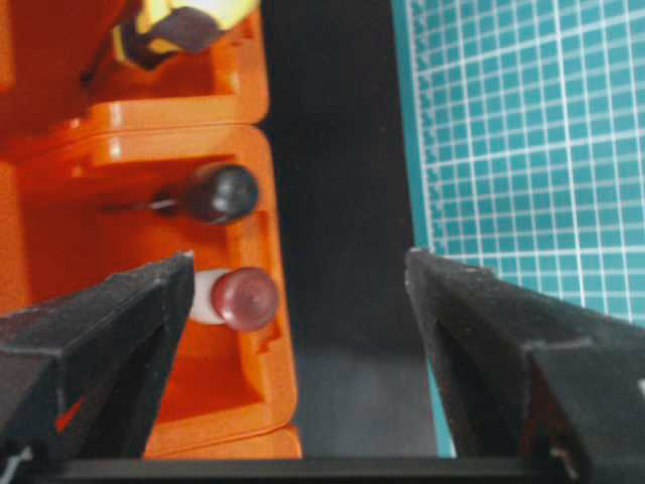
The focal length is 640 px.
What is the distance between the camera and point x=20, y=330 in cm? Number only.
9.1
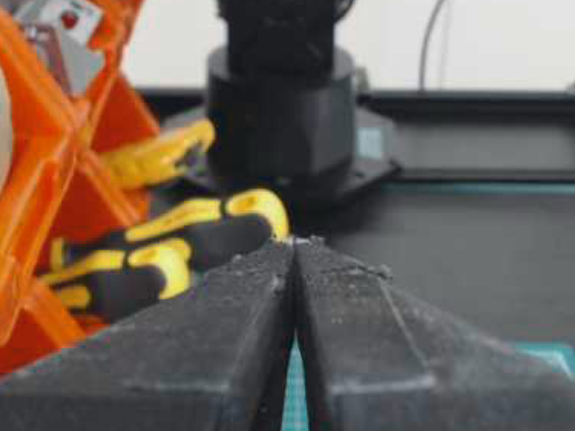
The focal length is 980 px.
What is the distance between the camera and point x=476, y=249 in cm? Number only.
71.3
